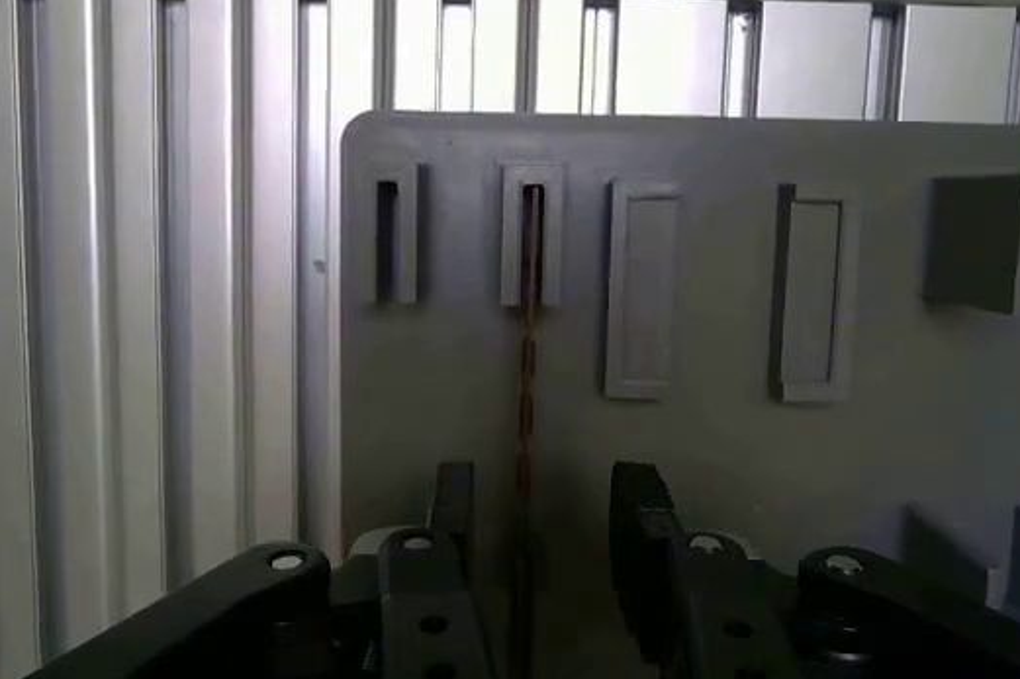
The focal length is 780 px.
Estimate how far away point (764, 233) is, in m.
0.209
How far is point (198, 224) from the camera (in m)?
0.221
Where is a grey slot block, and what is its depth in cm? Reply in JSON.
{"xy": [643, 204], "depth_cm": 20.2}
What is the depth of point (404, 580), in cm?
10.0
